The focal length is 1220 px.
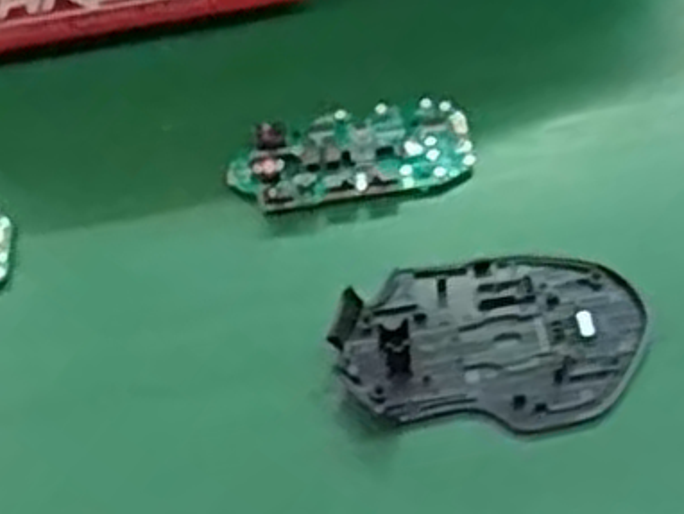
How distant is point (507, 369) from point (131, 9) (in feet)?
0.762

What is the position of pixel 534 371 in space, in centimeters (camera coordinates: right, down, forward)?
(7.2, 4.3, 45.1)

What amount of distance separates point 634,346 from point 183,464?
175 millimetres

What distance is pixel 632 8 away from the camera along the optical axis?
55.8 centimetres

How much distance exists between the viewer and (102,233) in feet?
1.654

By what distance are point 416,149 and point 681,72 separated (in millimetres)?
125

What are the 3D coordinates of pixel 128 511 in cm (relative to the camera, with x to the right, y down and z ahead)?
(-7.9, 9.5, 45.8)

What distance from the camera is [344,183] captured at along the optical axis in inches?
19.73

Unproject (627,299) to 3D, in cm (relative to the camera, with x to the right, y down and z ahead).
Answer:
(10.9, 1.6, 46.2)

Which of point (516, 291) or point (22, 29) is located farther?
point (22, 29)

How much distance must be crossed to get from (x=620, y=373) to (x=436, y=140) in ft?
0.430

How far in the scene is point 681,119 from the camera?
1.718 ft

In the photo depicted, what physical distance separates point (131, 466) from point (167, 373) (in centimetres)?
3.8

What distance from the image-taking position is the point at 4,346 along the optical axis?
0.485 meters

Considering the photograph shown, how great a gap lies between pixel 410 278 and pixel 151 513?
13.3 cm

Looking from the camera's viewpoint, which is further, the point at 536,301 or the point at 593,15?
the point at 593,15

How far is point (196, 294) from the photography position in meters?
0.487

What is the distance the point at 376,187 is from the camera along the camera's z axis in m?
0.502

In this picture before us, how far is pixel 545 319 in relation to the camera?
0.464 meters

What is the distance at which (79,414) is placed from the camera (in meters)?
0.472

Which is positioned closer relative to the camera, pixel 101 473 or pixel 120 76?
pixel 101 473
